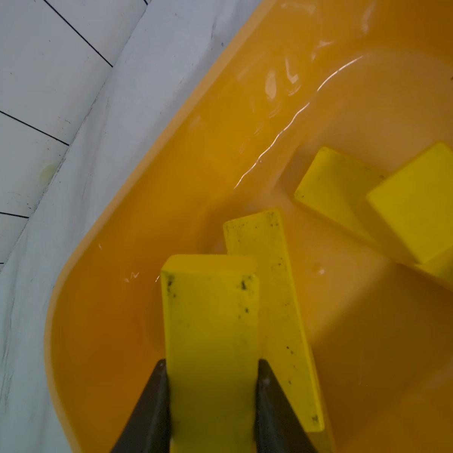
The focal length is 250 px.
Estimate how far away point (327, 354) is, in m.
0.129
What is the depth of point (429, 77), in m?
0.126
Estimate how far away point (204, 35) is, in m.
0.178
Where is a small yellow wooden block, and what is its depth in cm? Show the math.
Pixel: (210, 285)
Endpoints: (166, 354), (259, 354)
Apparent size = 259 - 166 = 93 px
True size ≈ 2.8 cm
Distance from the camera = focal length * true size / apparent size = 250 * 2.8 / 93 = 7.5 cm
